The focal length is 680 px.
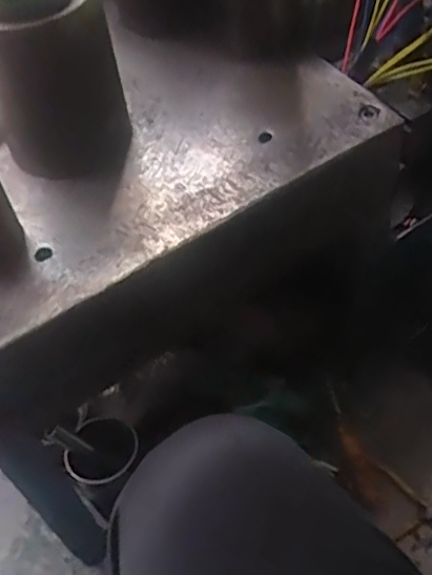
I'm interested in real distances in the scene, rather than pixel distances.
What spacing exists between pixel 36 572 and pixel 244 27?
0.69 meters

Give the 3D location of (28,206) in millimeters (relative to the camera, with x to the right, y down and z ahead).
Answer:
(-162, -70, 595)

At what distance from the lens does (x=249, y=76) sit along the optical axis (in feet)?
2.33

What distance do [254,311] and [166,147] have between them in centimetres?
30.1

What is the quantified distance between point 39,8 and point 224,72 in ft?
0.82

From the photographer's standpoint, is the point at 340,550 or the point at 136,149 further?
the point at 136,149

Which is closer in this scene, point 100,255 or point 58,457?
point 100,255

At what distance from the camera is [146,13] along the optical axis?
0.77 metres

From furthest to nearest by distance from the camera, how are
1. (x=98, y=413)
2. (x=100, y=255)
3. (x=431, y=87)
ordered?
1. (x=98, y=413)
2. (x=431, y=87)
3. (x=100, y=255)

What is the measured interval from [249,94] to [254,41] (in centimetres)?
7.1

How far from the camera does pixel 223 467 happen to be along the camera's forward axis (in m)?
0.40

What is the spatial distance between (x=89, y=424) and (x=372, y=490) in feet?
1.17

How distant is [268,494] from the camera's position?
39.8cm

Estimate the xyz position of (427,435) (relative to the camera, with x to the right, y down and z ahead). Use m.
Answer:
(0.301, 0.210, 0.961)

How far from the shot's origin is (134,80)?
694 millimetres

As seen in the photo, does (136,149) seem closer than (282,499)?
No

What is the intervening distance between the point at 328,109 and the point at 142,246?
231 mm

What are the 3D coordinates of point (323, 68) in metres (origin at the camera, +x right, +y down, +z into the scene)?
(0.109, -0.223, 0.681)

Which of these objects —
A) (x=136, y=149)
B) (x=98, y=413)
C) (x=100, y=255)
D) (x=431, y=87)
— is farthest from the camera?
(x=98, y=413)

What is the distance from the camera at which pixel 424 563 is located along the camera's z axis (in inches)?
31.78

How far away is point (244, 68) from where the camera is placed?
0.73 metres

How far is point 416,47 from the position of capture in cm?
75.0

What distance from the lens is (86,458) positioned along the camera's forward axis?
82.3 centimetres
